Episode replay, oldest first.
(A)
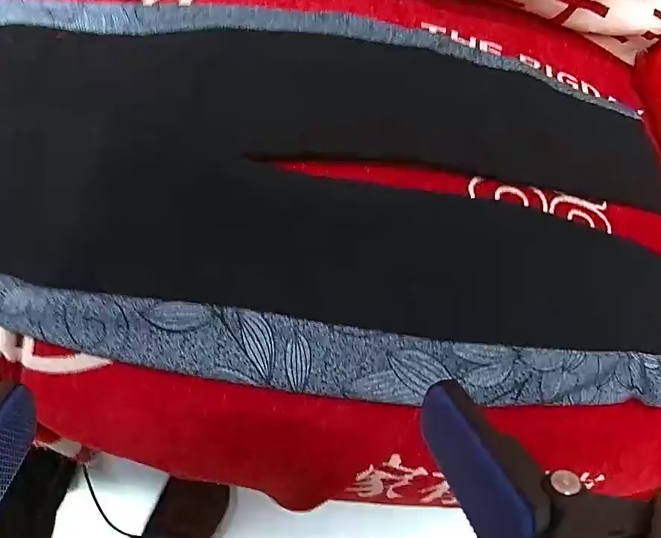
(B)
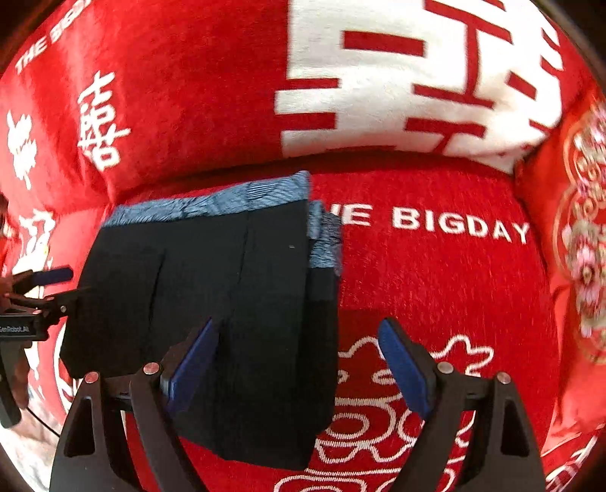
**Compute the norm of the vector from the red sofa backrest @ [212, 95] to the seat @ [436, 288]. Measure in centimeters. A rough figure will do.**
approx. 25 cm

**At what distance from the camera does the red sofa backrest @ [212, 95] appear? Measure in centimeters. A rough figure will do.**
approx. 16 cm

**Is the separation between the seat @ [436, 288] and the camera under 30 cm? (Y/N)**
Y

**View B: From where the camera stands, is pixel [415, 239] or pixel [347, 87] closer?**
pixel [347, 87]

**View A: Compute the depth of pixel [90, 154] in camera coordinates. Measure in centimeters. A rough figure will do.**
approx. 32 cm

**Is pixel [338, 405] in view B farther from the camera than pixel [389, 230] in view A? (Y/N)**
N

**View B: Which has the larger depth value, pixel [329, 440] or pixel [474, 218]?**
pixel [474, 218]

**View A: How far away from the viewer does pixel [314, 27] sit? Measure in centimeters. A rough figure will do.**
approx. 40 cm

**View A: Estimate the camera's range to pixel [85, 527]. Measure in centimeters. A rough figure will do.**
approx. 67 cm

